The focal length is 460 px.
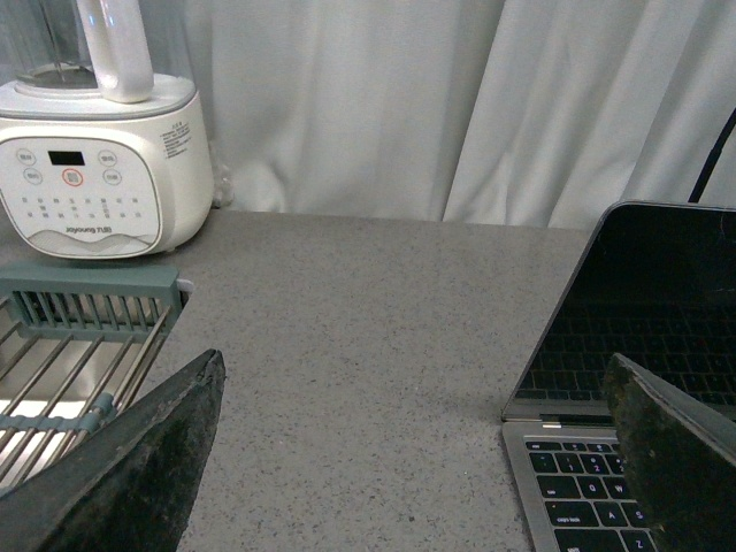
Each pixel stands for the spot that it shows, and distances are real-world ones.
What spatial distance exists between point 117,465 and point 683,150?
75.1 cm

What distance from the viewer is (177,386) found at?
0.269 feet

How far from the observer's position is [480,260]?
23.04 inches

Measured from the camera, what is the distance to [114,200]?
468 mm

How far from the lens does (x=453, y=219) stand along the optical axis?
0.673 metres

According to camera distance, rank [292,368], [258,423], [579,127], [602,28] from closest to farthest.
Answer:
[258,423] → [292,368] → [602,28] → [579,127]

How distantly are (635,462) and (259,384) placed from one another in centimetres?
33.7

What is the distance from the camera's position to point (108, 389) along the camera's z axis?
0.472 m

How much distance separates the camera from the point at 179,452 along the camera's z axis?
7.9 cm

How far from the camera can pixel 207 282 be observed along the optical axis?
50.8 centimetres

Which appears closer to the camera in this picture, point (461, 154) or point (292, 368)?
point (292, 368)

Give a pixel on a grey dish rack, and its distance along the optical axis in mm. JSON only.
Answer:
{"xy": [81, 334], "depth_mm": 535}

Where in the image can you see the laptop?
(581, 362)

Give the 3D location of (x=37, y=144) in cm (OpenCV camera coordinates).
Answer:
(-31.1, -13.0, 42.7)

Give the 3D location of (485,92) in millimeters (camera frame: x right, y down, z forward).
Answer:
(144, -232, 558)

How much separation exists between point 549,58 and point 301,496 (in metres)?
0.559

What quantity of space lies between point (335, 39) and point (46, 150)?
333 mm

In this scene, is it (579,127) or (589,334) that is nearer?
(589,334)

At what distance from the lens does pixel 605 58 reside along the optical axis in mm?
557
